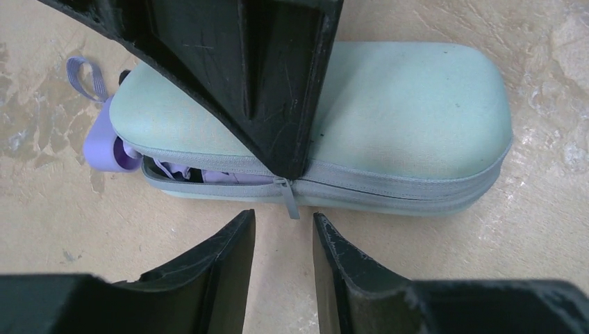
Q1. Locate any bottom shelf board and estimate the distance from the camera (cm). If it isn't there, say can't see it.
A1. can't see it

Q2. At which pixel can you see a lavender handle, and how far away, in cm? If it isn't there, say can't see it.
A2. (103, 142), 16.9 centimetres

